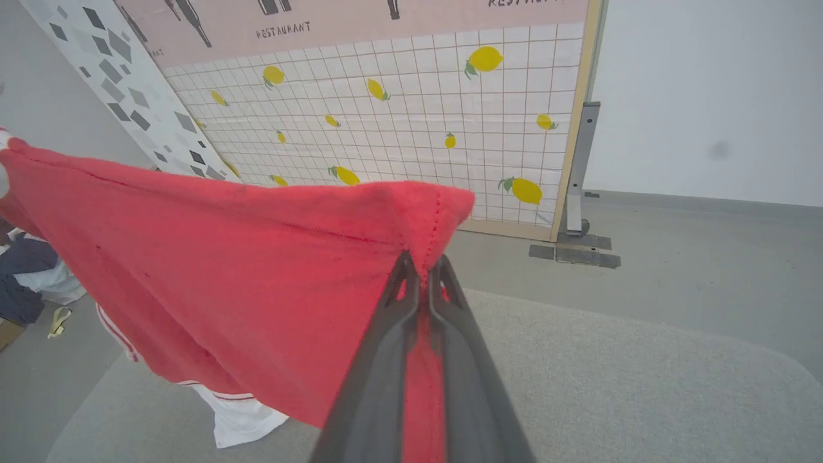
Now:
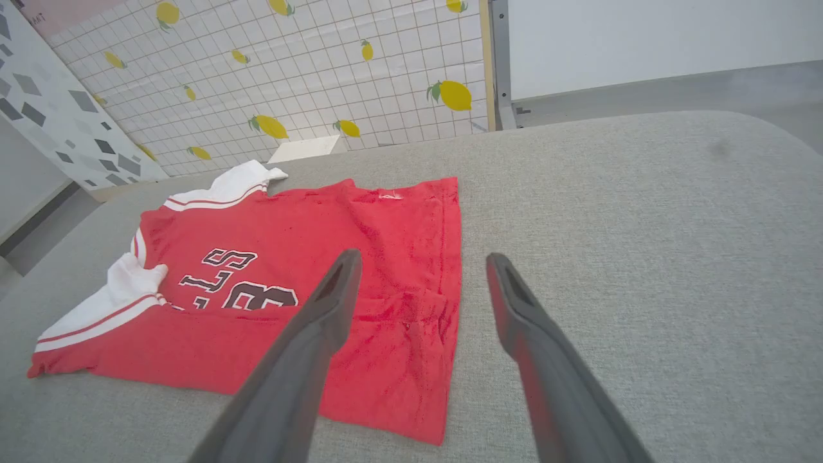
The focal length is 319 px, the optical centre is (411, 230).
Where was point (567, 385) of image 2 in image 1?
on the gripper
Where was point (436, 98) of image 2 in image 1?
[507, 189]
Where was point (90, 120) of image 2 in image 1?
[189, 137]
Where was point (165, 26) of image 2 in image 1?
[269, 84]
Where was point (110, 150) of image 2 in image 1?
[201, 161]
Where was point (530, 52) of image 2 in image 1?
[612, 153]
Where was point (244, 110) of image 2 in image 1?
[326, 160]
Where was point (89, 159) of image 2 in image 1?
[182, 163]
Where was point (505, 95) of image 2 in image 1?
[576, 185]
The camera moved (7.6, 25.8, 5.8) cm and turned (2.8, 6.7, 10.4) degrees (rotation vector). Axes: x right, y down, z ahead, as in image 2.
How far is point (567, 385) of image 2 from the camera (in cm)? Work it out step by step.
Same point in image 1: it moves with the camera, so can't triangulate
Depth by eye ≈ 6.5 cm
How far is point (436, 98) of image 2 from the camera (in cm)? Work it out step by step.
Same point in image 1: (507, 189)
Lens distortion: small
Corrected for the turn = (507, 189) rotated by (-2.8, -6.7, -10.4) degrees = (460, 193)
Shift in y = 193 − 98 = 95 px
Pixels from centre = 193 − 230 = -37 px
Depth = (focal length × move down − pixels from centre × move ahead) ÷ shift = (319 × 25.8 − (-37) × 5.8) ÷ 95 = (8230.2 − (-214.6)) ÷ 95 = 8444.8 ÷ 95 = 88.9 cm
